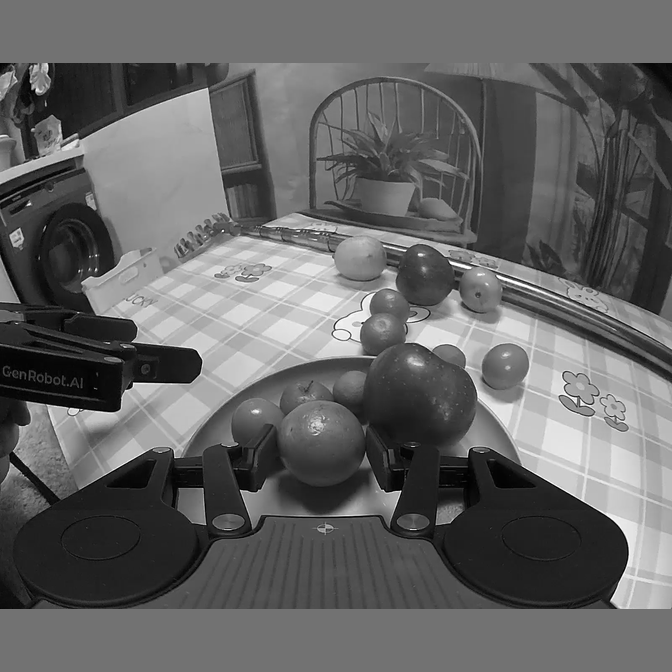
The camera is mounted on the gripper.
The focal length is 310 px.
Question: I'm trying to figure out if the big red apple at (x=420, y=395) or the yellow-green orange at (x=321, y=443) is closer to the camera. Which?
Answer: the yellow-green orange

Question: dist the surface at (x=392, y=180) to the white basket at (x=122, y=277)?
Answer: 99.5 centimetres

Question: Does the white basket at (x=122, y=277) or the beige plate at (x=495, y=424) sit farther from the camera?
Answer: the white basket

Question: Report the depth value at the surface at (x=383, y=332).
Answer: 24.8 centimetres

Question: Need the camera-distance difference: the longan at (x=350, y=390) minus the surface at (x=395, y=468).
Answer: 10.5 centimetres

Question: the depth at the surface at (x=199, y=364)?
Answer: 17.2 centimetres

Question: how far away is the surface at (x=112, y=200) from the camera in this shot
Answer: 110.9 centimetres

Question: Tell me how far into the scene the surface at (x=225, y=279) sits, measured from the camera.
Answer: 41.1 centimetres

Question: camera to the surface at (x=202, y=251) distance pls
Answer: 60.8 centimetres

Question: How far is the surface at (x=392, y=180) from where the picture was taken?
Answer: 61.3 centimetres

